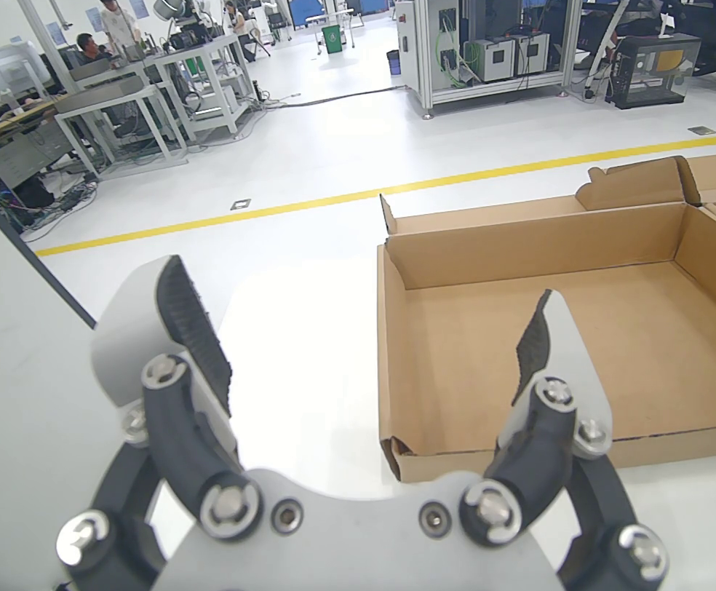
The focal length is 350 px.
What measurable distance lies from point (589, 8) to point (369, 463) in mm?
3825

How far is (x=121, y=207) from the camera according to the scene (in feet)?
8.638

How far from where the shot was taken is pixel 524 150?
2161 mm

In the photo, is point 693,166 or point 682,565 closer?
point 682,565

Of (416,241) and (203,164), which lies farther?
(203,164)

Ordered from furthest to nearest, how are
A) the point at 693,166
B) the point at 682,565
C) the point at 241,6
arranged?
the point at 241,6, the point at 693,166, the point at 682,565

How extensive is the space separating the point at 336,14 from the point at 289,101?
9.545 ft

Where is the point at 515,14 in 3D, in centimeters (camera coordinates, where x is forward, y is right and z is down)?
(266.6, 132.1, -234.6)

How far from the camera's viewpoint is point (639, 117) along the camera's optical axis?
7.352 feet

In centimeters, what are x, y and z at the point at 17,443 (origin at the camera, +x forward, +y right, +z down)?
(39.1, -40.1, 17.5)

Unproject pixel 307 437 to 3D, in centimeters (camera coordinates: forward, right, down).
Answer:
(30.0, -4.3, 12.0)

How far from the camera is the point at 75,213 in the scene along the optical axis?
2.722 m

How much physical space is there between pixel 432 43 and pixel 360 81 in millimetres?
1557

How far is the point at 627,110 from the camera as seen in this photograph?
236.6 cm

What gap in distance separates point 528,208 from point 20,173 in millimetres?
4019

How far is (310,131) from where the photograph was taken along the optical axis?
3063 millimetres

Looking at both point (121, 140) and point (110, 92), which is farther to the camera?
point (121, 140)

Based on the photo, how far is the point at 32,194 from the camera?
291.9 cm

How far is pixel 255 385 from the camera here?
13.57 inches

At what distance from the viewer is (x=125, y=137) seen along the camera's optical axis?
343.5 cm

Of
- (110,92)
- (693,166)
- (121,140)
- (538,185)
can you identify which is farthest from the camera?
(121,140)

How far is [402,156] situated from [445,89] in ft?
3.131

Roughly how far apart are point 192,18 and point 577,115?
3.465 m
